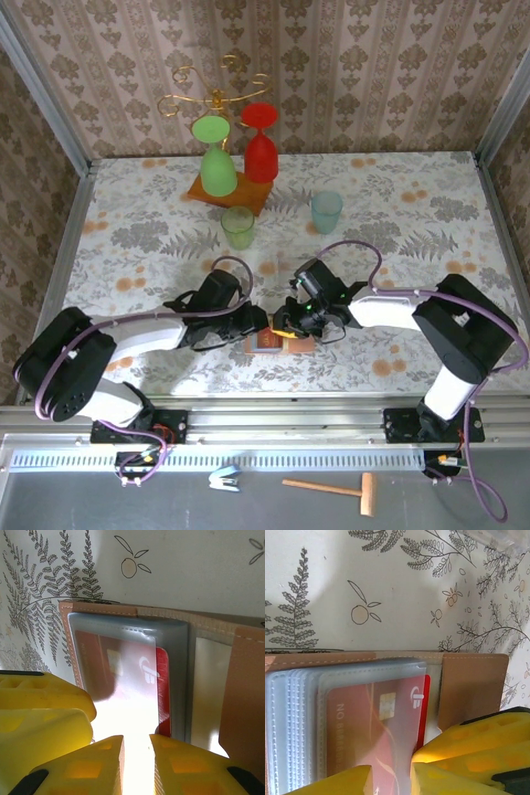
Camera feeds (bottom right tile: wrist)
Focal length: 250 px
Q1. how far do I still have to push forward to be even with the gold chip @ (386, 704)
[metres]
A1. Roughly 0.020 m.

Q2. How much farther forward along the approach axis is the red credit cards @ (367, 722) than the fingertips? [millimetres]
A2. Roughly 12 mm.

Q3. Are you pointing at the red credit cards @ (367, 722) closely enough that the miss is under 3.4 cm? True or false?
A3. True.

